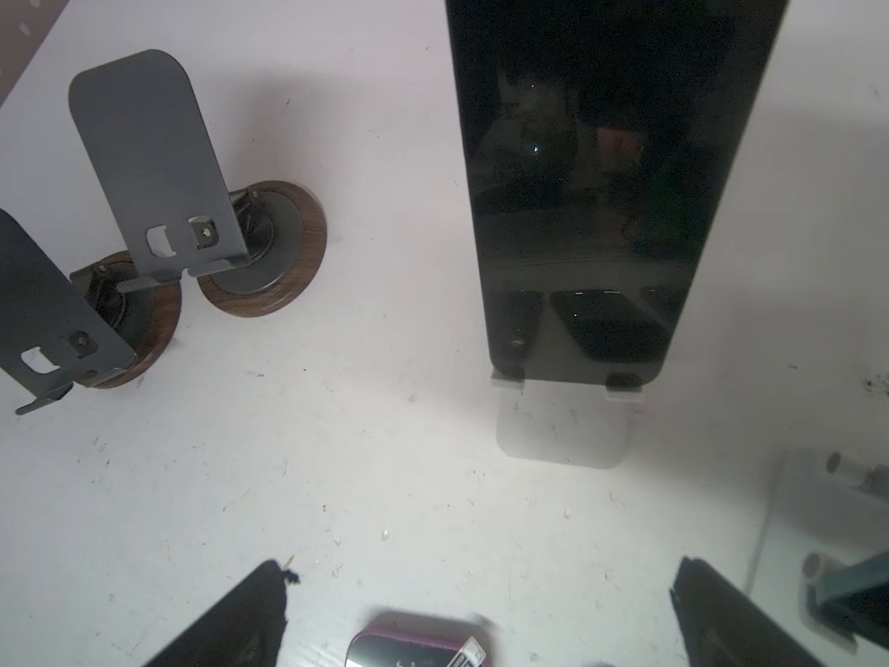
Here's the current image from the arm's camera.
Query: Along the approach direction, how far is the white rectangular sticker past the fingertips (centimetres)?
Result: 4
Query: wrist camera: gripper needs up or down to point at the white rectangular sticker?
Result: down
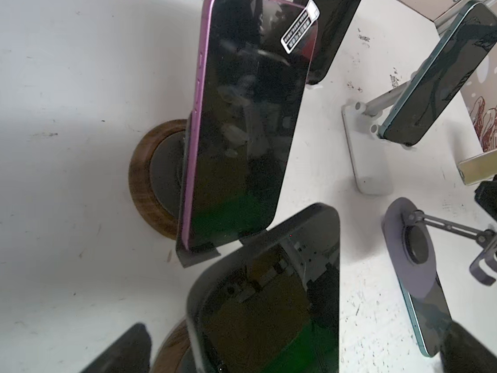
Query: Along the approach direction, how far is the purple phone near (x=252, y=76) past the fingertips (centimetres)?
Result: 10
Query: wrist camera: gripper needs up or down to point at the purple phone?
Result: up
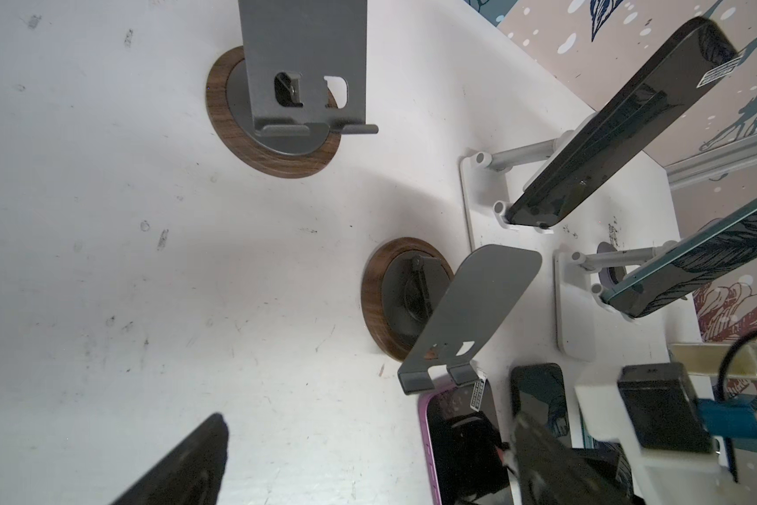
Query: Along the approach direction, how far is the purple-edged phone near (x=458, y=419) past the fingertips (centimetres)?
Result: 9
